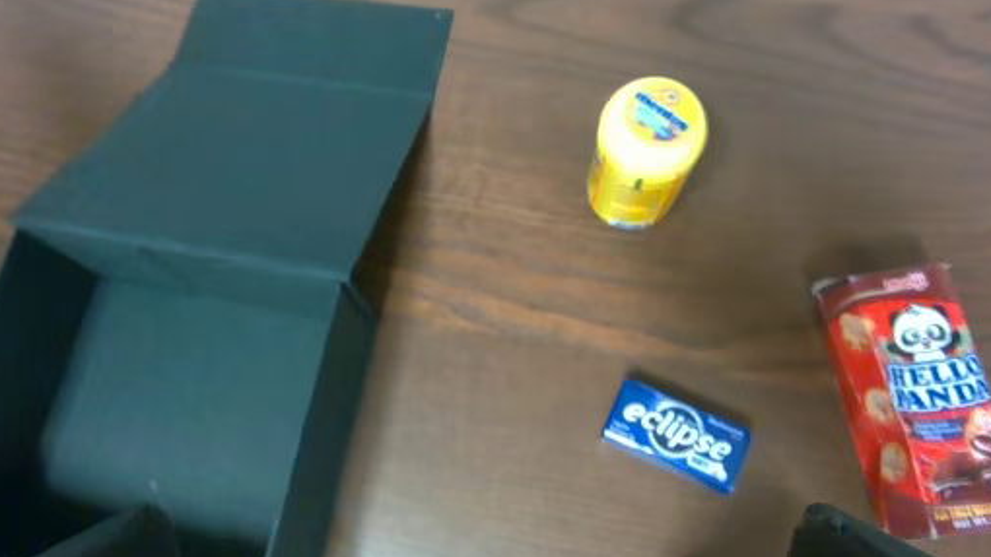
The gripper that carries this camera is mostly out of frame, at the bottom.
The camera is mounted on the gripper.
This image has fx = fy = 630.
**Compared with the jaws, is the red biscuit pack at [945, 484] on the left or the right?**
right

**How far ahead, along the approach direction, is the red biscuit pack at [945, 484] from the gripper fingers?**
18.6 centimetres

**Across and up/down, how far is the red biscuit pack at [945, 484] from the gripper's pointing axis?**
right 23.7 centimetres; down 13.7 centimetres

